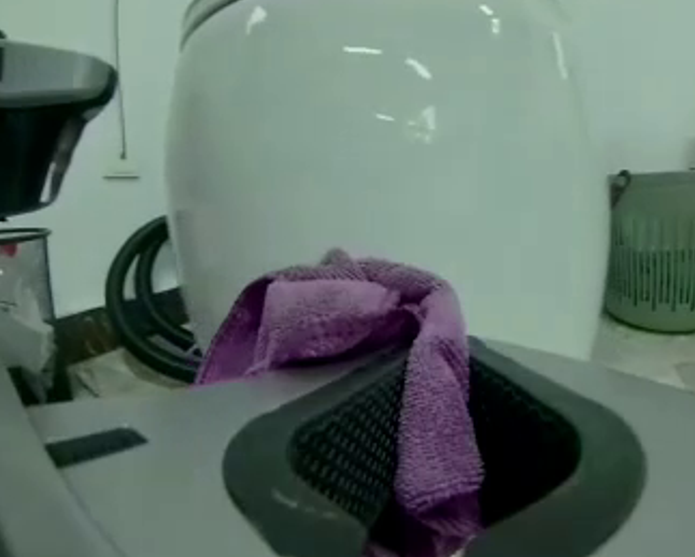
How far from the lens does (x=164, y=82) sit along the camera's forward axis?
700mm

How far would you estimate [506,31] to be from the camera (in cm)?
10.2

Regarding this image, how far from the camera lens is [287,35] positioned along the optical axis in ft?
0.40

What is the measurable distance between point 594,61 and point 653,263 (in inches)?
22.57

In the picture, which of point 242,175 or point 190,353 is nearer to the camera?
point 242,175

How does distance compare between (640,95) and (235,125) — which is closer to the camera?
(235,125)

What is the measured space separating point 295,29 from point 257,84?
1.23 inches

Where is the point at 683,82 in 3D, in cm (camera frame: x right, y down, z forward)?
(84.1, -44.6, 43.3)

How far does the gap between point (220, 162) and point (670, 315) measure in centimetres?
70.9

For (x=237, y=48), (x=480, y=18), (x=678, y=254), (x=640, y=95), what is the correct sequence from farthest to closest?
(x=640, y=95), (x=678, y=254), (x=237, y=48), (x=480, y=18)

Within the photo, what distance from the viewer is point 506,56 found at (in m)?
0.10

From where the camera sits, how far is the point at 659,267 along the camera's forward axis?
1.387ft

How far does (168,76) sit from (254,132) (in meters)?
0.81

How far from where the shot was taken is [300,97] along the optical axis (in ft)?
0.41

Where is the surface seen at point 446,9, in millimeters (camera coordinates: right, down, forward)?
(37, -114, 103)

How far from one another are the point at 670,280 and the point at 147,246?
40.21 inches

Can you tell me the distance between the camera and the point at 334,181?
0.13 meters

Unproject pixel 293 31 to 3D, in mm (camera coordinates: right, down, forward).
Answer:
(-31, -106, 121)

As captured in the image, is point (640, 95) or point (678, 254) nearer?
point (678, 254)

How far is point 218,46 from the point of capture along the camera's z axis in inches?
5.53

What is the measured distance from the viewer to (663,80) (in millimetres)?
462

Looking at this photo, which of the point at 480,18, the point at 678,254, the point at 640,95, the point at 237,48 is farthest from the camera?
the point at 640,95
